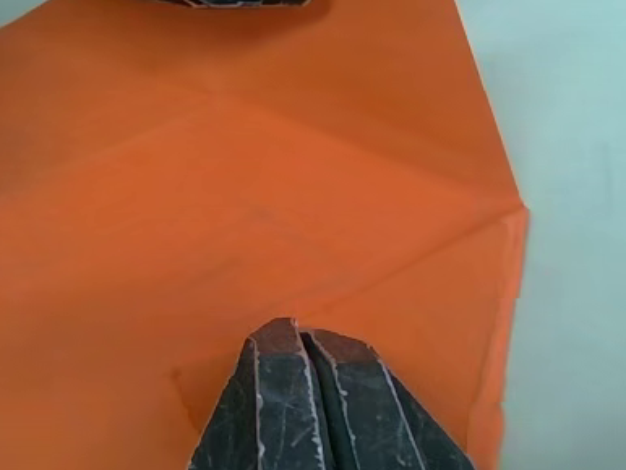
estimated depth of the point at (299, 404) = 0.069 m
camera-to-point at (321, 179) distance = 0.121 m
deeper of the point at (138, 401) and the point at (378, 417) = the point at (138, 401)
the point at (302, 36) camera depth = 0.127 m
